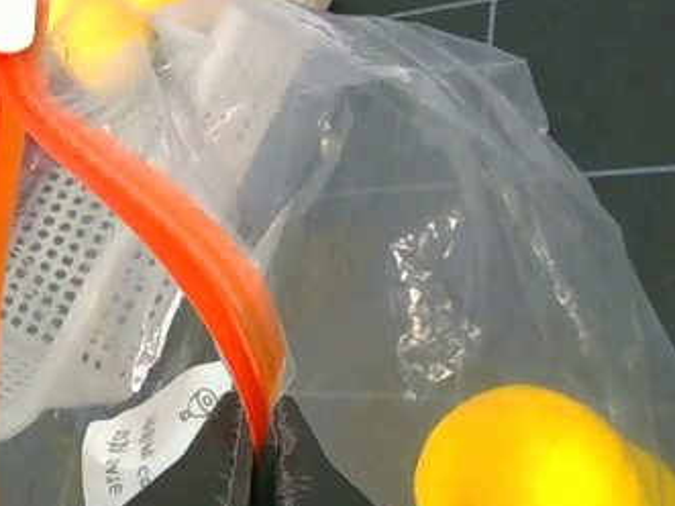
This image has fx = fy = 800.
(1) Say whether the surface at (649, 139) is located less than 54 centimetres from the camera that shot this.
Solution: yes
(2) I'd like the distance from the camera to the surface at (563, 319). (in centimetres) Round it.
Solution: 35 centimetres
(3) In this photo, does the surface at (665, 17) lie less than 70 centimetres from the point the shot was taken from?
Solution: yes
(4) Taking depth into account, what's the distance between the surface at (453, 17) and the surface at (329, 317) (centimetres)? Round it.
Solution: 18 centimetres
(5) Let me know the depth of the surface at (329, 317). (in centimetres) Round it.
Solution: 37 centimetres
